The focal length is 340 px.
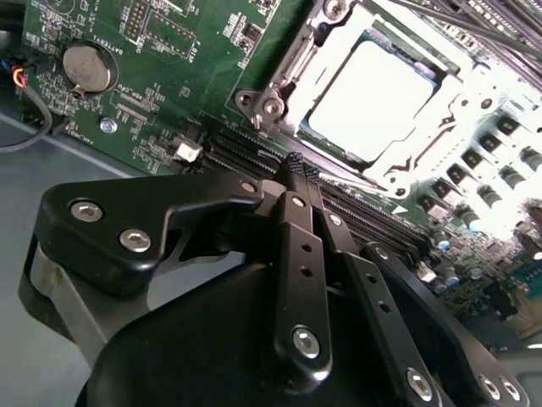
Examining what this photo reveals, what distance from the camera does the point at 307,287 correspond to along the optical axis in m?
0.077

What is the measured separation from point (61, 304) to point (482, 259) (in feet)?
0.721

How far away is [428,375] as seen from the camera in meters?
0.068

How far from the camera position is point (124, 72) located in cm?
15.0

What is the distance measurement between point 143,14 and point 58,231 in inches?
4.30

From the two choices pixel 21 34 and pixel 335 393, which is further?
pixel 21 34

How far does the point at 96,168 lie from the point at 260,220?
0.343 feet

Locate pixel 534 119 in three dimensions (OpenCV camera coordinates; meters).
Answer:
(0.123, -0.038, 0.154)

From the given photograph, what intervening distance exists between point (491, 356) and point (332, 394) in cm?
5.3

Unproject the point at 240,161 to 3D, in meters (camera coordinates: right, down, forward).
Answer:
(-0.014, -0.020, 0.170)

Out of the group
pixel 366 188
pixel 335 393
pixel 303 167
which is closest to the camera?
pixel 335 393

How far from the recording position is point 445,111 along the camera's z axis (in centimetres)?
14.9

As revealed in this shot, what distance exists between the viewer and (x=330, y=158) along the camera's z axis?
0.165 m

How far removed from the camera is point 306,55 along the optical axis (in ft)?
0.451

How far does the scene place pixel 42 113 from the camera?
0.147 m

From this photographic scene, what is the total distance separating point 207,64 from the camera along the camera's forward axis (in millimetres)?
147

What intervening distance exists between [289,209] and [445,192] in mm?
106

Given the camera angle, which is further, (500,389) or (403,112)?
(403,112)

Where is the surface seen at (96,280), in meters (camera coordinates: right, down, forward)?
(-0.035, 0.016, 0.068)

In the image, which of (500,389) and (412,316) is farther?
(412,316)

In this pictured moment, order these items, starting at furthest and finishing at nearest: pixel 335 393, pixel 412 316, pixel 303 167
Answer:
pixel 303 167
pixel 412 316
pixel 335 393

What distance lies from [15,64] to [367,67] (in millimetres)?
142

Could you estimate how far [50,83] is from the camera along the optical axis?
0.508 feet
